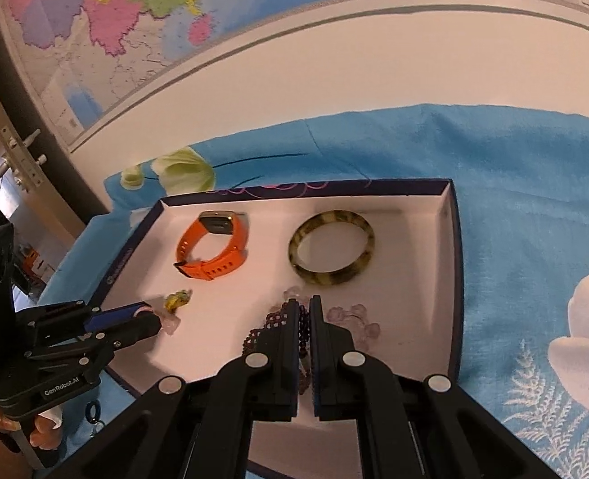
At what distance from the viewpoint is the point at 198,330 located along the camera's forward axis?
18.8 centimetres

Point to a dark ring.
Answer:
(92, 411)

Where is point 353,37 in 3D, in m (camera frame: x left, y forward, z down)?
(-0.049, 0.185, -0.173)

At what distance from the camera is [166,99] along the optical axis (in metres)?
0.296

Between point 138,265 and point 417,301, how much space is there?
26.7 centimetres

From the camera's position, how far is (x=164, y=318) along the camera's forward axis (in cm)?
19.8

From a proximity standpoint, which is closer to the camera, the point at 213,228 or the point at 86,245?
the point at 213,228

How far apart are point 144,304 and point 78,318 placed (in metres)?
0.065

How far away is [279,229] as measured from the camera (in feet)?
0.740

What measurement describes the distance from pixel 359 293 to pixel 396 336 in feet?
0.122

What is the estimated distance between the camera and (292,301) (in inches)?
4.59

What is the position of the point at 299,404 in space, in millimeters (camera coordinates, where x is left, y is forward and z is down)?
(-2, 131, 89)

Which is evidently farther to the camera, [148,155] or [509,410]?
[148,155]

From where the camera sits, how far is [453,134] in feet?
0.648

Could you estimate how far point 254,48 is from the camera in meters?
0.219

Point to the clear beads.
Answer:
[357, 323]

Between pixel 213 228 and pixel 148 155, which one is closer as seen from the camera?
pixel 213 228

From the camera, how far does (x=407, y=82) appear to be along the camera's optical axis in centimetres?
20.0

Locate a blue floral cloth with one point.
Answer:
(546, 220)

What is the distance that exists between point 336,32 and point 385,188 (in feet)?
0.474

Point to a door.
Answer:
(7, 151)
